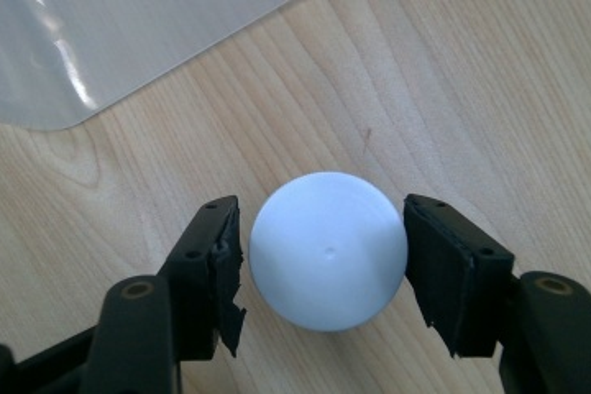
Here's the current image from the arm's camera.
Side to side, the width of the white round cap at (329, 242) is about 4 cm.
Seen from the camera, the white round cap at (329, 242) lies at a depth of 8 cm.
